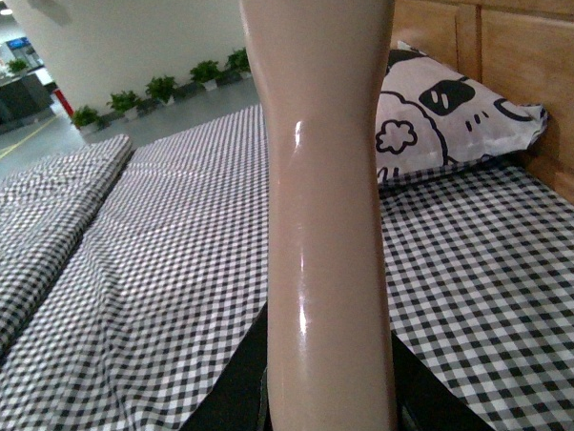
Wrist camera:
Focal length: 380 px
The distance from the camera to the brush @ (x=324, y=182) is 7.9 cm.
Along the camera's viewing axis, the surface at (x=440, y=332) is 46.3 cm out.
Relative to the camera, the surface at (x=413, y=424) sits at a depth of 7.0 cm.
